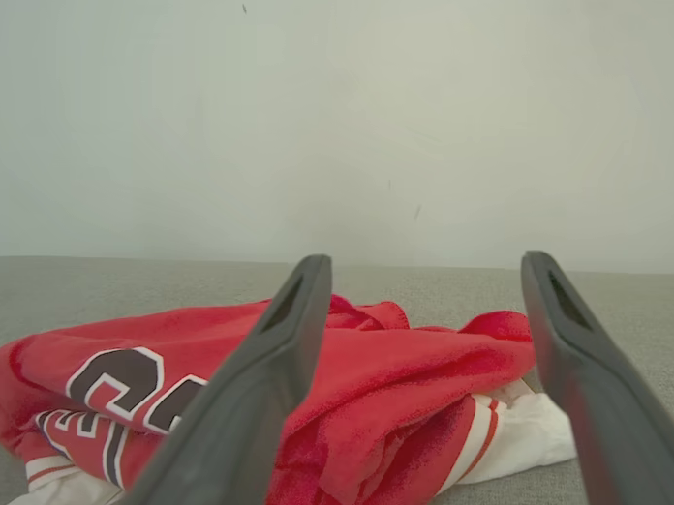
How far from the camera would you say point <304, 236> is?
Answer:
Point <304, 236> sits about 64.7 centimetres away.
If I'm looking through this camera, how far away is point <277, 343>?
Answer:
It's about 8.8 centimetres away.
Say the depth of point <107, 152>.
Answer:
Close to 69.1 centimetres.
